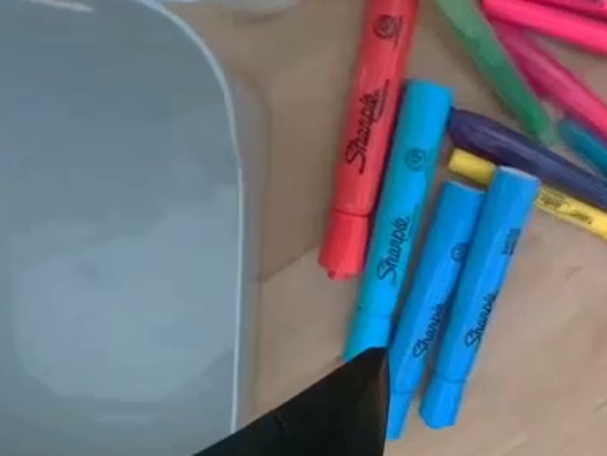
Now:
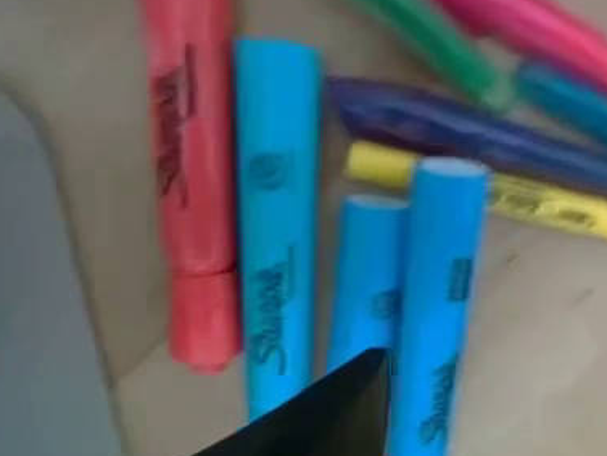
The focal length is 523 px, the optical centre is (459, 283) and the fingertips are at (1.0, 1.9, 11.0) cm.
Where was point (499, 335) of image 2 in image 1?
[518, 287]
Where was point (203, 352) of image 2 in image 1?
[342, 264]
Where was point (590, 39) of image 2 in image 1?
[605, 111]
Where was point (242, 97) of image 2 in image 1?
[408, 113]
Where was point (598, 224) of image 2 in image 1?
[593, 223]
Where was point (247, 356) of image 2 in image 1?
[366, 273]
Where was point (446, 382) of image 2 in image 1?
[488, 307]
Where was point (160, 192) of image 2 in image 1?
[346, 160]
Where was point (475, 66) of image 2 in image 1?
[537, 115]
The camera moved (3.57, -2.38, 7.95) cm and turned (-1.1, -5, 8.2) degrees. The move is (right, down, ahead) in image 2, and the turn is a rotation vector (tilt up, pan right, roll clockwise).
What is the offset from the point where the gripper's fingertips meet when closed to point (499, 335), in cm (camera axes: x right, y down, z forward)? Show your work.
Match in image 1: (518, 287)
Lens distortion: small
With the camera's turn undone = (518, 287) rotated by (1.1, 5, -8.2) degrees = (564, 265)
Shift in y = 265 - 335 = -70 px
Pixels from centre = 265 - 283 = -18 px
Depth = (focal length × move down - pixels from centre × move ahead) / shift = (523 × (-2.38) - (-18) × 7.95) / (-70) = (-1244.74 - (-143.1)) / (-70) = -1101.64 / (-70) = 15.7 cm
Right of the camera = (x - centre x) × depth / focal length = (499 - 459) × 15.7 / 523 = 1.2 cm
Down from the camera = (y - centre y) × depth / focal length = (335 - 283) × 15.7 / 523 = 1.6 cm
Offset = (right, down, depth) - fingertips = (1.2, 1.6, 15.7) - (1.0, 1.9, 11.0) = (0.2, -0.3, 4.7) cm
Would the fingertips close on that exact spot? no
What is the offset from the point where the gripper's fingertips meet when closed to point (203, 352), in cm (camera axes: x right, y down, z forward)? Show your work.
Match in image 1: (342, 264)
Lens distortion: small
With the camera's turn undone = (342, 264) rotated by (1.1, 5, -8.2) degrees = (387, 268)
Shift in x = 387 - 203 = 184 px
Pixels from centre = 387 - 459 = -72 px
Depth = (focal length × move right - pixels from centre × move ahead) / shift = (523 × 3.57 - (-72) × 7.95) / 184 = (1867.11 - (-572.4)) / 184 = 2439.51 / 184 = 13.3 cm
Right of the camera = (x - centre x) × depth / focal length = (203 - 459) × 13.3 / 523 = -6.5 cm
Down from the camera = (y - centre y) × depth / focal length = (352 - 283) × 13.3 / 523 = 1.8 cm
Offset = (right, down, depth) - fingertips = (-6.5, 1.8, 13.3) - (1.0, 1.9, 11.0) = (-7.5, -0.1, 2.3) cm
Would the fingertips close on that exact spot? no
